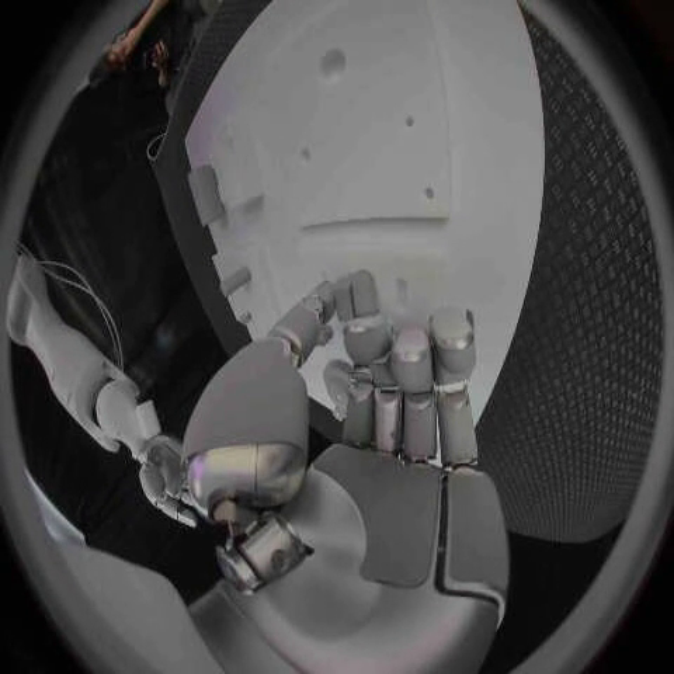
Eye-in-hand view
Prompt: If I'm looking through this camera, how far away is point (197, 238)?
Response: Maybe 30.0 centimetres.

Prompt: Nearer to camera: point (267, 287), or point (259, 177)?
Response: Point (259, 177) is closer.

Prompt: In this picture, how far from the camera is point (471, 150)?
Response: It's roughly 6.2 centimetres from the lens.

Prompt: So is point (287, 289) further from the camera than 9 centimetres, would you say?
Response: Yes.

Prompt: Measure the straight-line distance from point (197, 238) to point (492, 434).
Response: About 51.9 centimetres.

